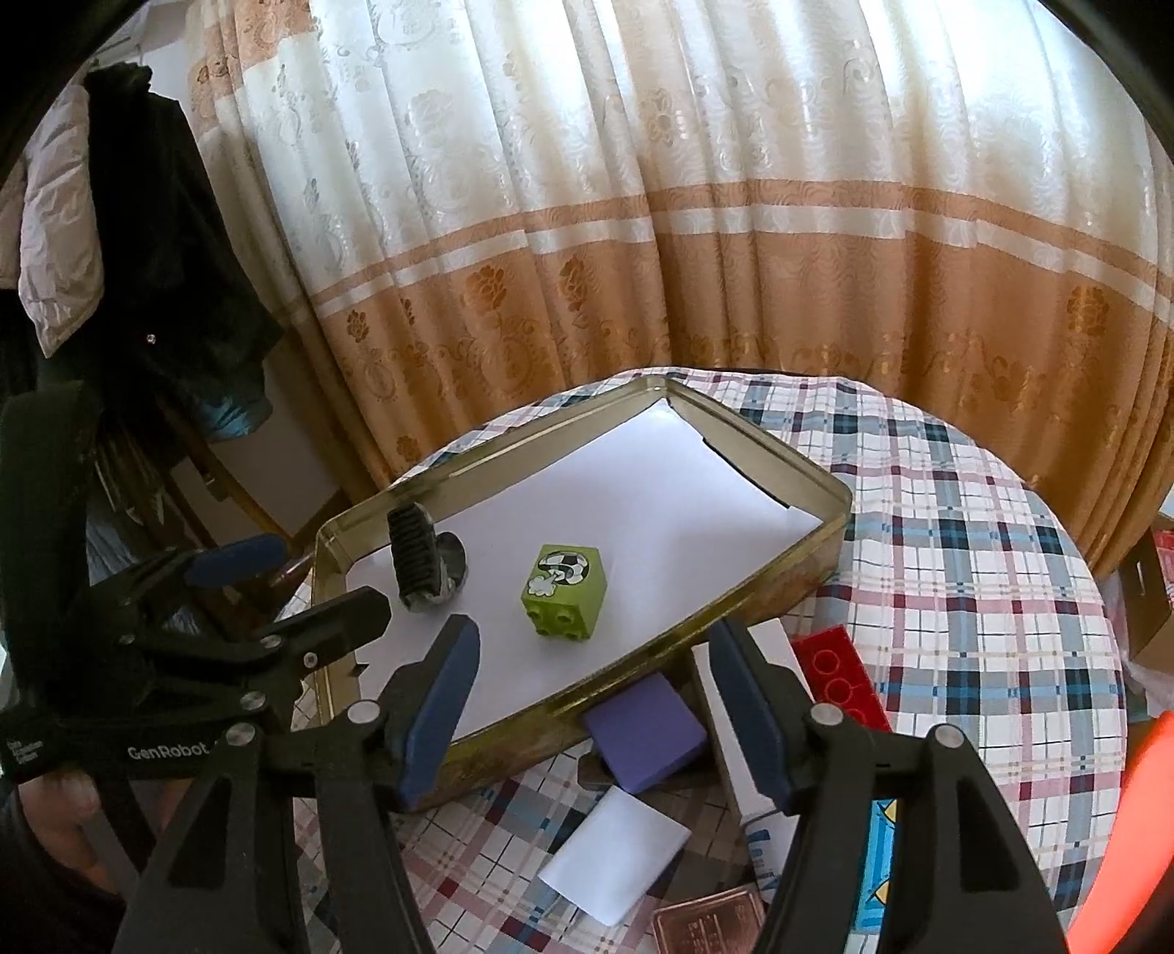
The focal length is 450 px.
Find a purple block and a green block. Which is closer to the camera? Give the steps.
Purple block: pixel (650, 731), depth ≈ 16.0 cm
Green block: pixel (566, 591), depth ≈ 21.9 cm
Compare the depths: 16.0 < 21.9
Closer: purple block
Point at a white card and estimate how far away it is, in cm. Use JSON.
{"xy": [617, 859], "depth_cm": 13.3}
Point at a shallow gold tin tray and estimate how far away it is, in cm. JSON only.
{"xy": [771, 580], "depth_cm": 19.0}
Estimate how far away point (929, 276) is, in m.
0.371
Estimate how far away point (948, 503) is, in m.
0.233
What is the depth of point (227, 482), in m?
0.742
